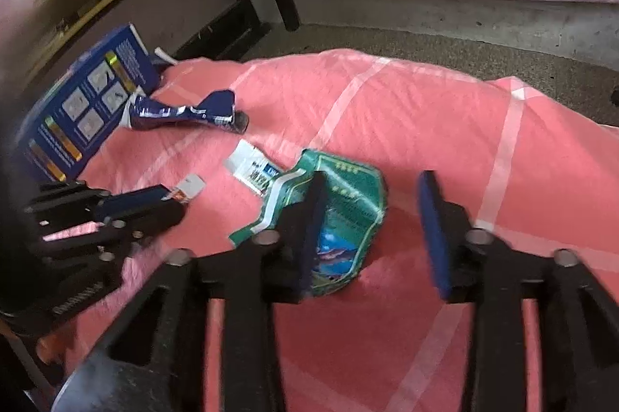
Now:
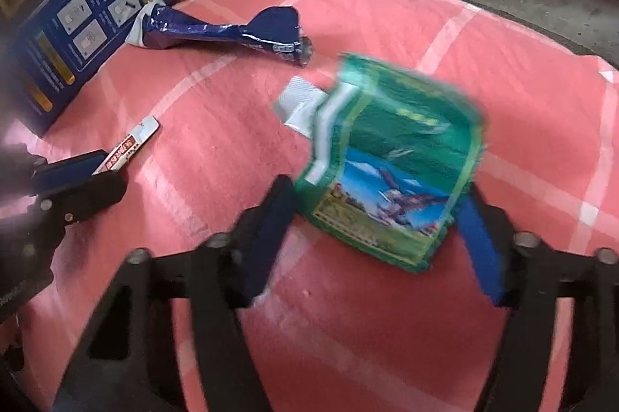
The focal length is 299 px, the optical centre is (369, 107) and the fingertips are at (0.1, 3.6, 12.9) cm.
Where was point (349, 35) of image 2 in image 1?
[274, 104]
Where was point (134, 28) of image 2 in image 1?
[124, 114]
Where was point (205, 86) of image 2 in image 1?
[177, 158]
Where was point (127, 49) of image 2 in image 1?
[120, 130]
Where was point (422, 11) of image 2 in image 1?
[332, 75]
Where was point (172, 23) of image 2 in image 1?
[150, 109]
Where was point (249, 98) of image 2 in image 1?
[205, 163]
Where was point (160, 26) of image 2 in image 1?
[141, 112]
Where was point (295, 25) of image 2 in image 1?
[231, 104]
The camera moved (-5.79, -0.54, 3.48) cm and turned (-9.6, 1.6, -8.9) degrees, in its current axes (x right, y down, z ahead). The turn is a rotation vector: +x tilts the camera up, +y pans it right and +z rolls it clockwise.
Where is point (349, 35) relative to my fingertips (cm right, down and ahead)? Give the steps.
Same point in image 1: (274, 104)
Lens distortion: small
With the camera's turn undone = (274, 104) rotated by (9.6, -1.6, 8.9) degrees = (268, 37)
Disparity in x = 268 − 349 = -81 px
Pixels from centre = 268 − 369 = -101 px
Depth = (focal length × move right − pixels from centre × move ahead) / disparity = (299 × (-5.79) − (-101) × 3.48) / (-81) = (-1731.21 − (-351.48)) / (-81) = -1379.73 / (-81) = 17.0 cm
Right of the camera = (x − centre x) × depth / focal length = (349 − 369) × 17.0 / 299 = -1.1 cm
Down from the camera = (y − centre y) × depth / focal length = (35 − 107) × 17.0 / 299 = -4.1 cm
From the fingertips = (right, down, depth) − fingertips = (-1.1, -4.1, 17.0) − (0.1, 3.6, 12.9) = (-1.2, -7.7, 4.1) cm
Between the fingers? no
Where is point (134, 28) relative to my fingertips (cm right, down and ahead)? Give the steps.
Same point in image 1: (124, 114)
Lens distortion: too large to triangulate
Depth by eye ≈ 16.1 cm
Right of the camera ≈ -17.1 cm
Down from the camera ≈ -5.7 cm
From the fingertips = (right, down, depth) − fingertips = (-17.1, -5.7, 16.1) − (0.1, 3.6, 12.9) = (-17.2, -9.3, 3.2) cm
Between the fingers? no
